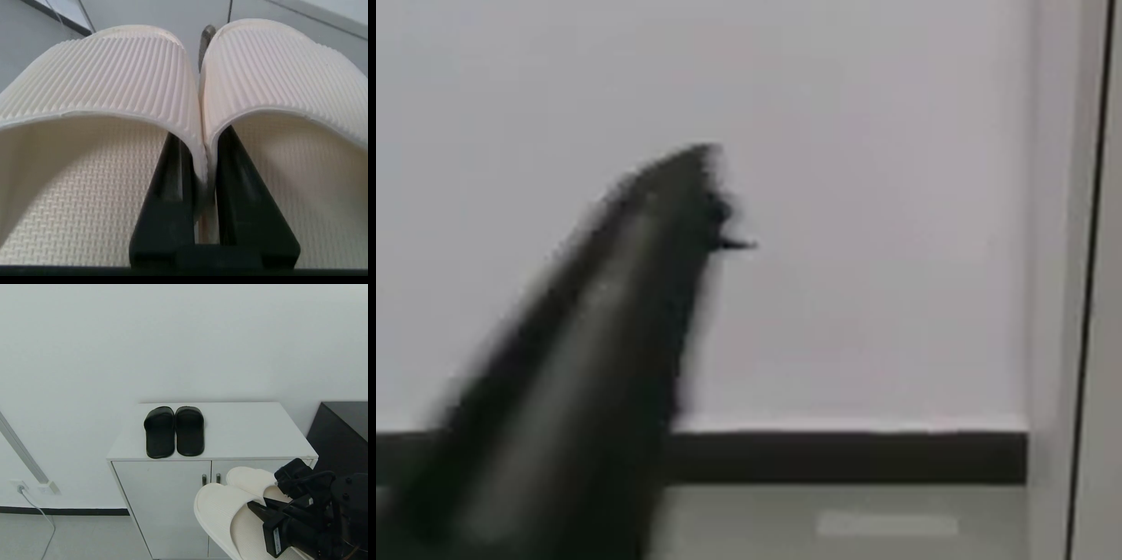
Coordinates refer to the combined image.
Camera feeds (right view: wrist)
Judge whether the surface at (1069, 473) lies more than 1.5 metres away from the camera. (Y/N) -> N
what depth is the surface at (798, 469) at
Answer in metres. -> ~1.143 metres
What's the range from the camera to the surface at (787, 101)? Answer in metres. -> ~0.851 metres
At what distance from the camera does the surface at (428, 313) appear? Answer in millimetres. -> ~1055 millimetres
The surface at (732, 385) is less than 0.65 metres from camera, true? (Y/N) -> N
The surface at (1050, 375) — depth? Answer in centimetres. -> ~60.6 centimetres
